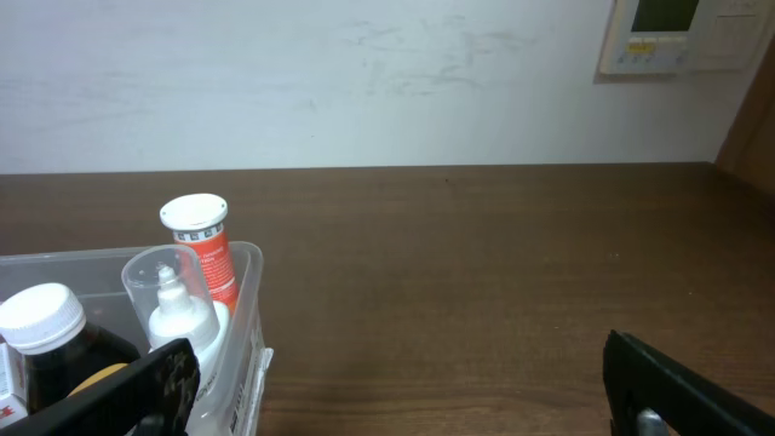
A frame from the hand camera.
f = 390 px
### By how much, and which way, is the dark bottle off to the side of the gripper? (Unit: cm) Use signs: + is right.
-16.0

### Please say distance from gripper finger tip until the container @ x=87, y=270. (Unit: cm)
25.8

### With 4 centimetres more along my pointing direction, would I still be short of the dark bottle? Return a boolean.
true

